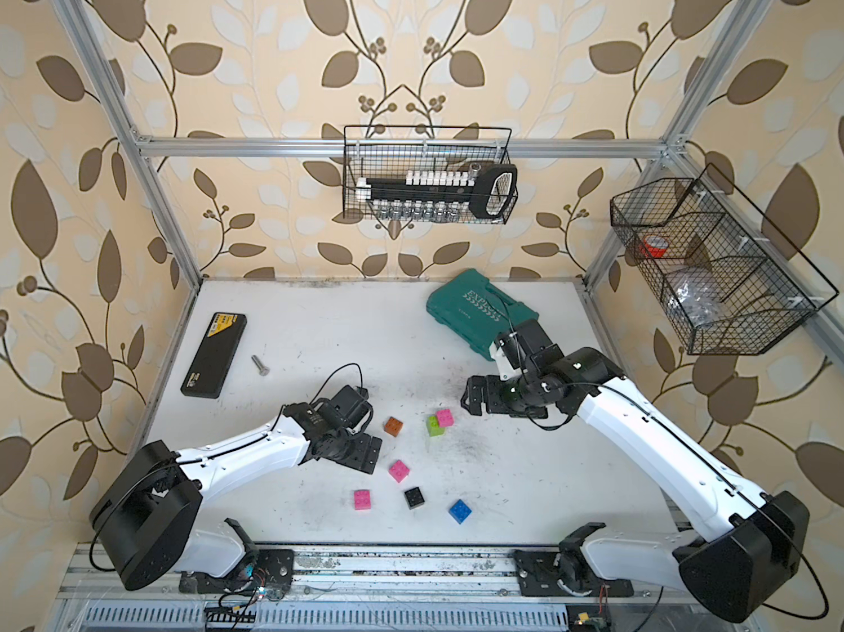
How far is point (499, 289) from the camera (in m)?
1.173
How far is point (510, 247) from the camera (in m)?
1.182
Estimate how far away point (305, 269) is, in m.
1.237
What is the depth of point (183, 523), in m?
0.425
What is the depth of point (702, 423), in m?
0.855
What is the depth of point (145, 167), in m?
0.961
